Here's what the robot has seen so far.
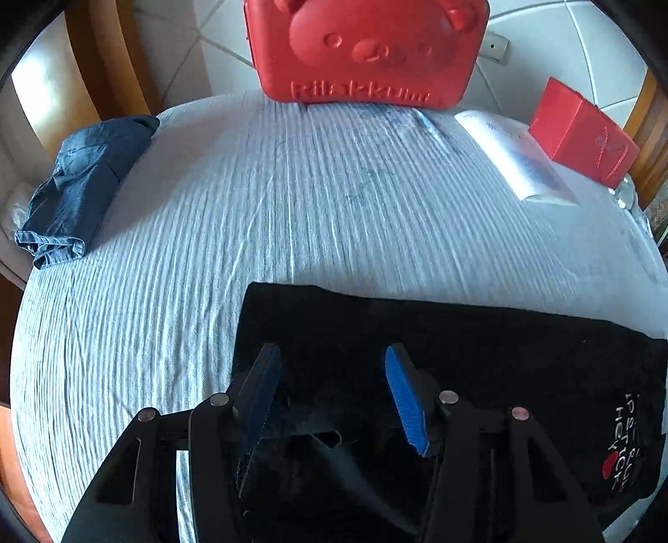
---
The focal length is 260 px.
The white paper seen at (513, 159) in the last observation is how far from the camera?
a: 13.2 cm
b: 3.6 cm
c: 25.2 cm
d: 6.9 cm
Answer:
c
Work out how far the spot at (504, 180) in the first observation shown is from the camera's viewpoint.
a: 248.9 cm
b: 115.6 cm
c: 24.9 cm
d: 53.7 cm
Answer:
c
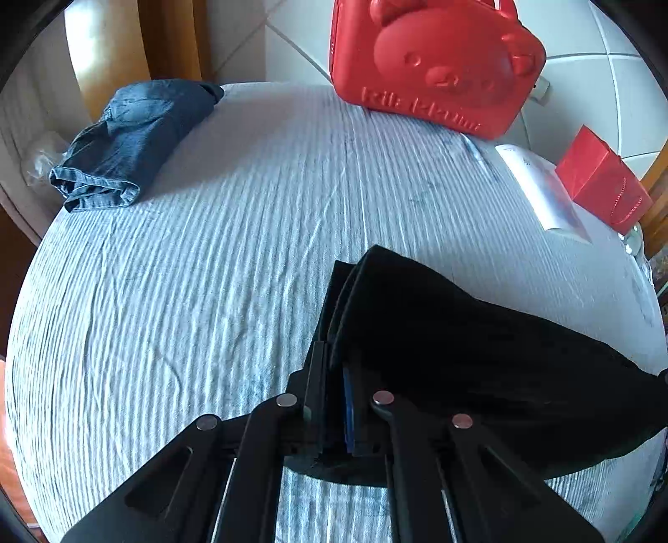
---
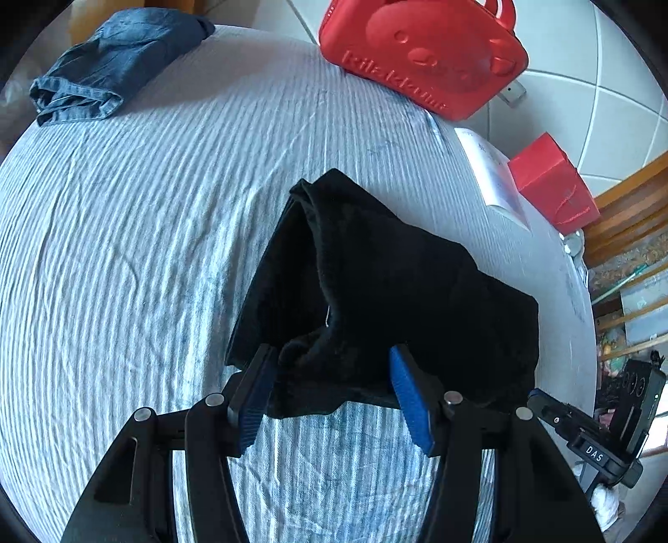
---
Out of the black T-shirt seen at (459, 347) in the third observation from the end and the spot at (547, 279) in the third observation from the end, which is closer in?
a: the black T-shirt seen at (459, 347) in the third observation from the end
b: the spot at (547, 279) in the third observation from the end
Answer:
a
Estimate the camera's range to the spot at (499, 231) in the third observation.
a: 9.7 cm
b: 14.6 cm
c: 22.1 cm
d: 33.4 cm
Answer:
d
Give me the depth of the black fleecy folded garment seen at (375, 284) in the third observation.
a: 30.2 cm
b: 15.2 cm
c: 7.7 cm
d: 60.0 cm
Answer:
b
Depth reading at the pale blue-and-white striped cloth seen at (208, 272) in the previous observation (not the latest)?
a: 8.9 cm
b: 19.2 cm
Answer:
b
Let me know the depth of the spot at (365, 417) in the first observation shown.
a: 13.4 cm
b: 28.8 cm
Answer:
a
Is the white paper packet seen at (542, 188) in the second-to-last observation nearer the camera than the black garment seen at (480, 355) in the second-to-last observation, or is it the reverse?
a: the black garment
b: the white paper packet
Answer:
a
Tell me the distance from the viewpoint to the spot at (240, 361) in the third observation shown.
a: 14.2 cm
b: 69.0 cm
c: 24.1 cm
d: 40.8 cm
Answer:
a
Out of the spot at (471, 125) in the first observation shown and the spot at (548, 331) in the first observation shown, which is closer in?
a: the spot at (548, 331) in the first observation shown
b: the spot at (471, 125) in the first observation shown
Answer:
a
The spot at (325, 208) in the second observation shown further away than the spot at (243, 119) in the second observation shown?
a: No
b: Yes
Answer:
a
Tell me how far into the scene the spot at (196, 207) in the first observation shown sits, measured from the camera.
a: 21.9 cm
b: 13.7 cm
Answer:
a
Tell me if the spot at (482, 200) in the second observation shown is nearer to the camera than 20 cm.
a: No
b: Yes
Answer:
a
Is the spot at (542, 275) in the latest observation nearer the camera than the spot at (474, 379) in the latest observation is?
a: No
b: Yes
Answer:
a
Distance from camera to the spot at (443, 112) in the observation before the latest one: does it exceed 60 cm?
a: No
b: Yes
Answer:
a
